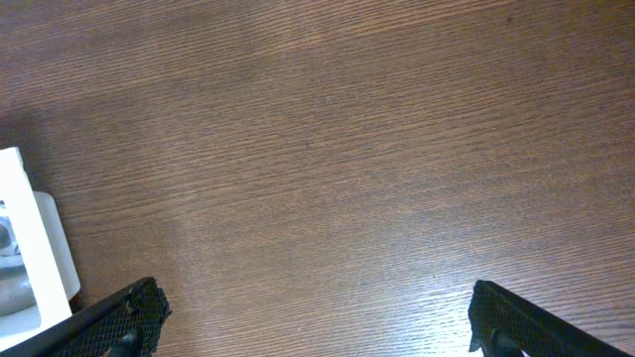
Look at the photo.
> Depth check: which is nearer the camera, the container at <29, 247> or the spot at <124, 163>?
the container at <29, 247>
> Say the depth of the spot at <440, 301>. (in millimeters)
247 millimeters
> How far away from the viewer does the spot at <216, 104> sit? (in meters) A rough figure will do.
0.26 meters
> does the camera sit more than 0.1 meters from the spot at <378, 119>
yes
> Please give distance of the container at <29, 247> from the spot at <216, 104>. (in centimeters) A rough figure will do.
17 centimeters
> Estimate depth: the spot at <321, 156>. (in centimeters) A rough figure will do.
25 centimeters
